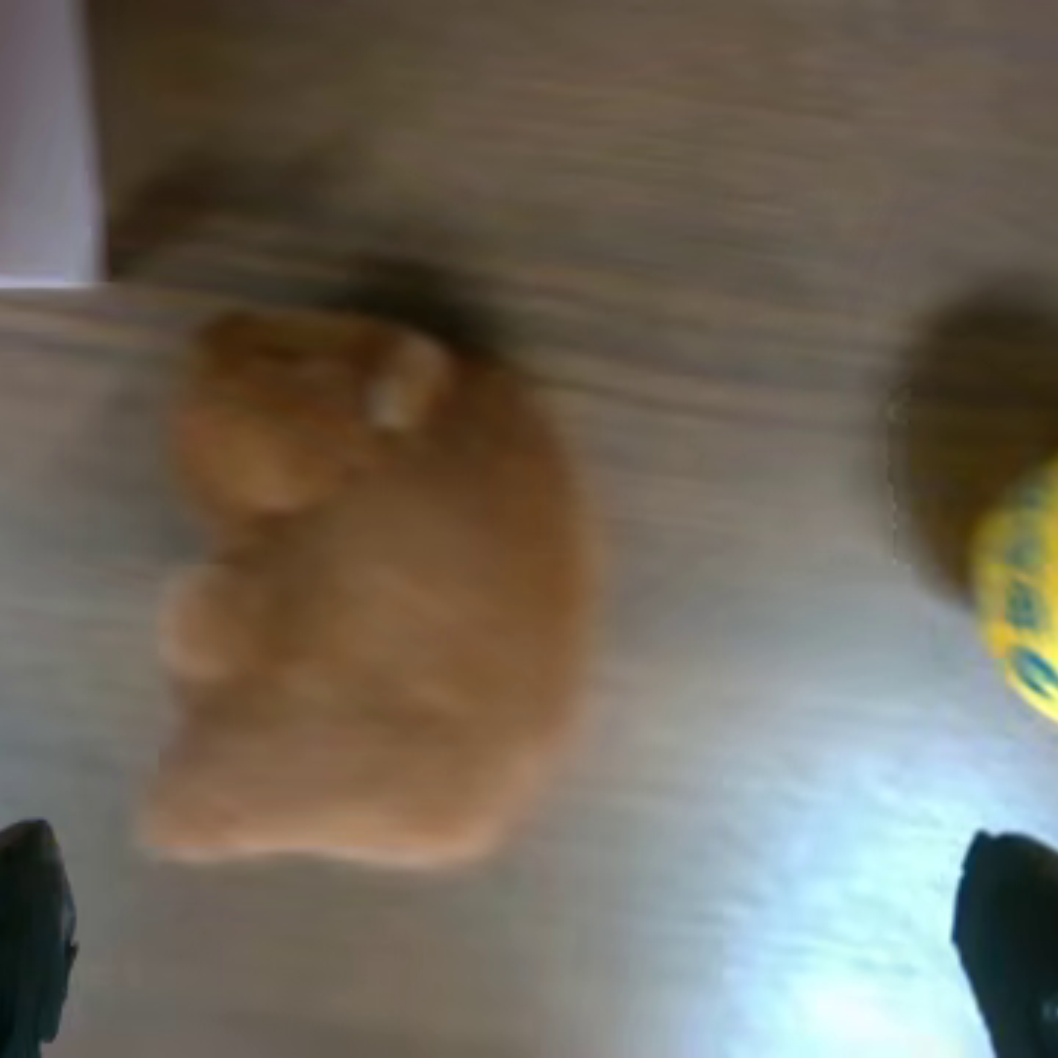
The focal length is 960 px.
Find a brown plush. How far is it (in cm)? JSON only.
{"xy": [374, 627], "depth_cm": 17.1}
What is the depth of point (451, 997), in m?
0.26
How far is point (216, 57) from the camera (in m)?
0.21
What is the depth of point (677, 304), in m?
0.22
